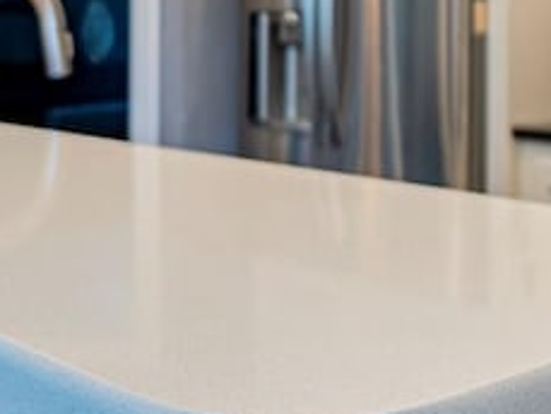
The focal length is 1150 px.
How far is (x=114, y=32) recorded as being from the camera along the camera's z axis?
7470mm

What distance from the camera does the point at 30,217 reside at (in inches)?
27.5

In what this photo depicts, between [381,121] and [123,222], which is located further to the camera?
[381,121]

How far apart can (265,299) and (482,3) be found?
2691 mm

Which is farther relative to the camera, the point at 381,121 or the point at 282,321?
the point at 381,121

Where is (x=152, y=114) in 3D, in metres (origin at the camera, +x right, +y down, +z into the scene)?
(-0.39, -0.29, 3.60)

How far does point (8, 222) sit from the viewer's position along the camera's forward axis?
2.22 feet

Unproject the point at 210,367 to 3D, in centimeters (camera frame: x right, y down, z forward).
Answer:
(-2, 5, 40)

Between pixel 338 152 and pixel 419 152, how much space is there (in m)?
0.25

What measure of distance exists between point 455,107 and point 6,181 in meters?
2.33

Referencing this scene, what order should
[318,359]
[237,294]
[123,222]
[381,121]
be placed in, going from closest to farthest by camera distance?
[318,359], [237,294], [123,222], [381,121]

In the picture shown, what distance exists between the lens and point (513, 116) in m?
3.14

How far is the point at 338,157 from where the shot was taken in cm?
327

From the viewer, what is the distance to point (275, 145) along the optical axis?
3.47 meters

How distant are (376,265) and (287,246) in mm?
62

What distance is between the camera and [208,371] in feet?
1.30

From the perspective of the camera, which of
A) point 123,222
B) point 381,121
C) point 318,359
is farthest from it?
point 381,121

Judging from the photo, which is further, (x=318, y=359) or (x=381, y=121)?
(x=381, y=121)

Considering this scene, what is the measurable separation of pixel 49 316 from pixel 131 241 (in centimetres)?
16

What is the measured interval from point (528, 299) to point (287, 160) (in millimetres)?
2961

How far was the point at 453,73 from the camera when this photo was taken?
10.0 ft

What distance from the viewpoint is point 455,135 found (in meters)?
3.09

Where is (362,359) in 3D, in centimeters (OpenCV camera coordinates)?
(3, 5, 42)
